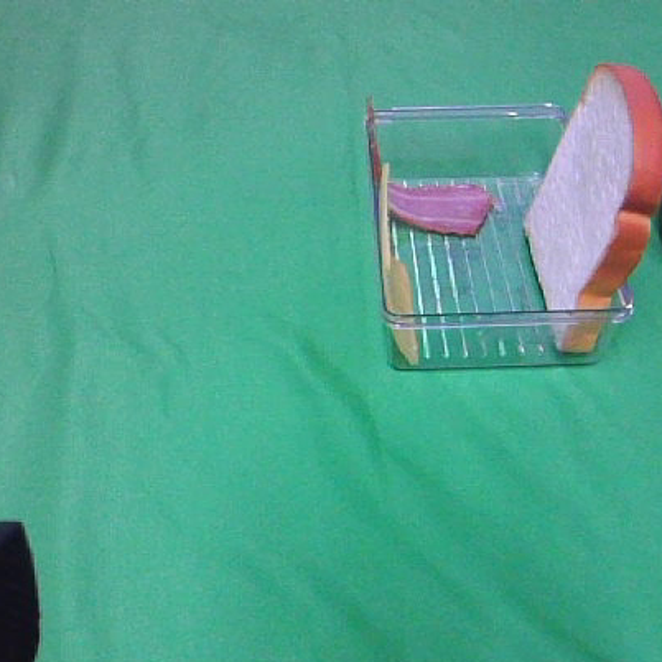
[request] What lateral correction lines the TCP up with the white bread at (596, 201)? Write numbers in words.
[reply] Thirteen centimetres right.
